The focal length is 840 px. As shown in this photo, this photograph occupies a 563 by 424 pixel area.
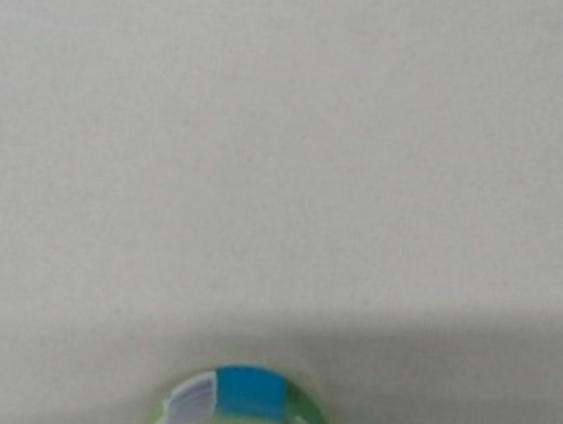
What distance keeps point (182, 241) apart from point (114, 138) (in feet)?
0.105

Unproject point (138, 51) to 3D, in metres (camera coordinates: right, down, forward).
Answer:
(-0.037, -0.042, 0.220)

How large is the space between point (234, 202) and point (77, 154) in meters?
0.043

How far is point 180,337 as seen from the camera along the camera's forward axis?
0.223 m

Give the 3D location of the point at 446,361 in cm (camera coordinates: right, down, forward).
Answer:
(4.4, 4.0, 22.7)

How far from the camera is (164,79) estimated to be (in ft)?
0.723

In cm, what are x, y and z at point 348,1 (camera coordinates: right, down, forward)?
(1.7, -5.5, 22.2)

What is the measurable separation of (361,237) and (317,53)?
0.050m

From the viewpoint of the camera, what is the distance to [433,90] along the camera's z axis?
0.224m

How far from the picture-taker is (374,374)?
8.90 inches

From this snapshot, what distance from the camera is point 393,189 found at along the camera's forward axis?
22.5 centimetres

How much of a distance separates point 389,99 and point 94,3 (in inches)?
3.18

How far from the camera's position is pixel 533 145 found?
22.6cm

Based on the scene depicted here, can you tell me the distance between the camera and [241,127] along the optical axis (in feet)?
0.728

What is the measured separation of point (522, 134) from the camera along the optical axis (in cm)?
22.6

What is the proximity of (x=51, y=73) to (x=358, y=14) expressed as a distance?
0.082m

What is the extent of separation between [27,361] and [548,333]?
14.0 centimetres

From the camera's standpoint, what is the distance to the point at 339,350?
22.5 centimetres
